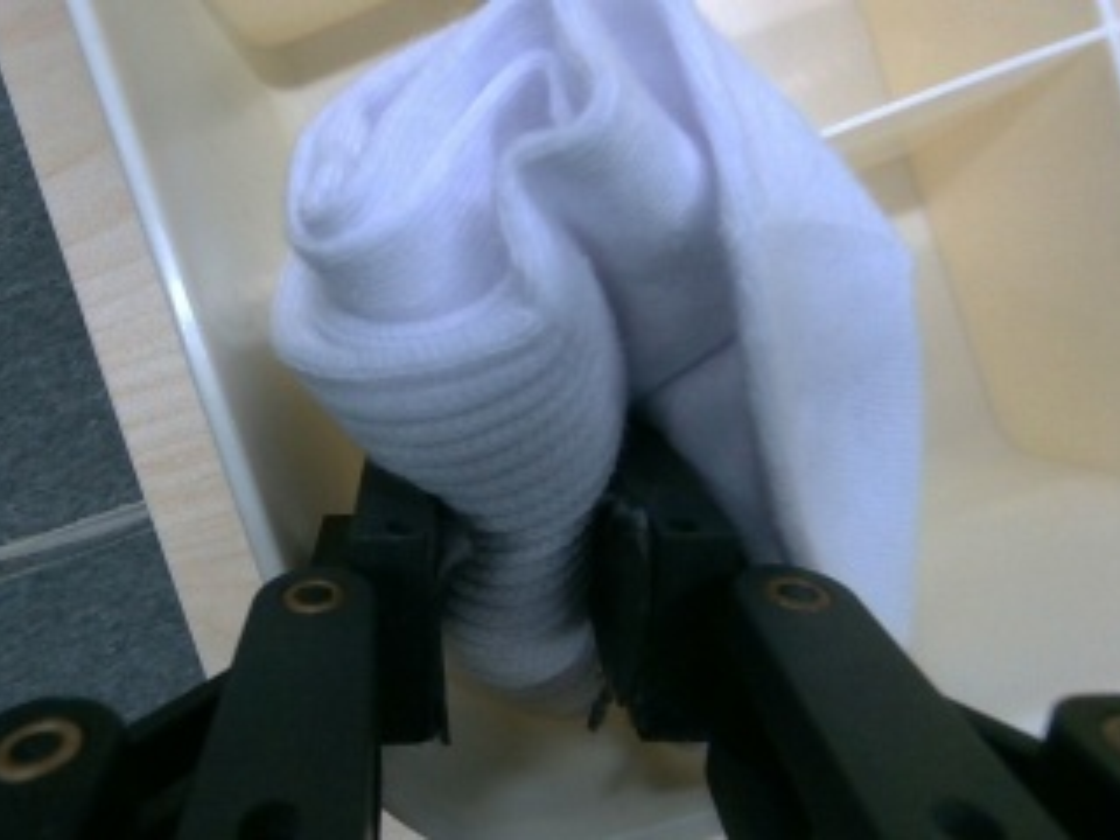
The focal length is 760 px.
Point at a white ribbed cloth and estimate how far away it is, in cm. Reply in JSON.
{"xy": [593, 243], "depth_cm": 8.2}
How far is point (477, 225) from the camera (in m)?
0.08
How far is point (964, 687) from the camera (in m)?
0.14
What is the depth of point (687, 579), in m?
0.07
